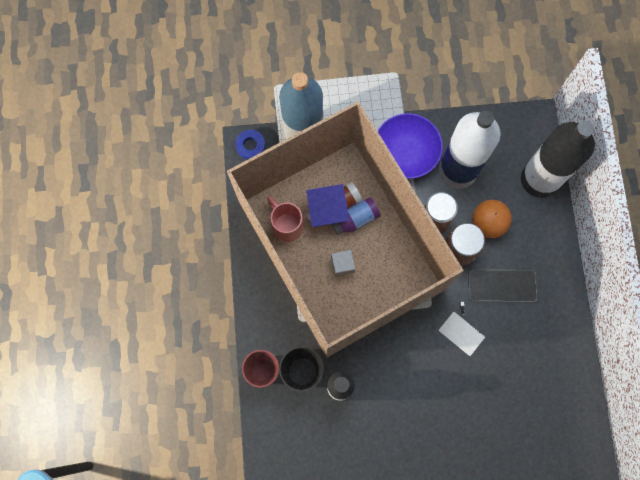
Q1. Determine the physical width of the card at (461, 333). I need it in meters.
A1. around 0.05 m

